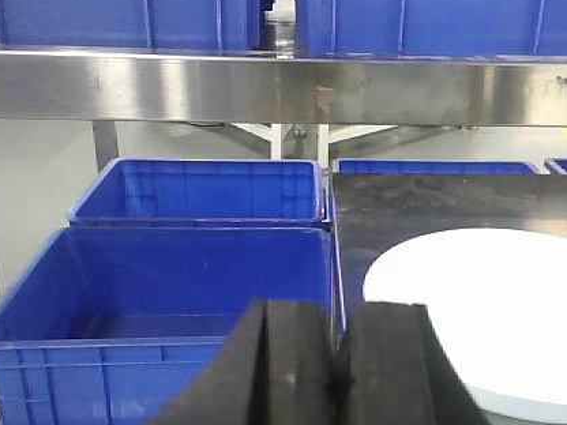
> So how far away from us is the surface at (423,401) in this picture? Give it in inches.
It's roughly 3.4 in from the lens.
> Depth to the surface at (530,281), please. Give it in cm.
Estimated at 41.0 cm.
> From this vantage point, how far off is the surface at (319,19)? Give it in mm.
Somewhere near 597 mm.
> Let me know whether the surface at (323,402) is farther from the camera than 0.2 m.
no
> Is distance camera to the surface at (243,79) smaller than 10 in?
no
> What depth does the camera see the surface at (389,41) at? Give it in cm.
Around 60.4 cm.
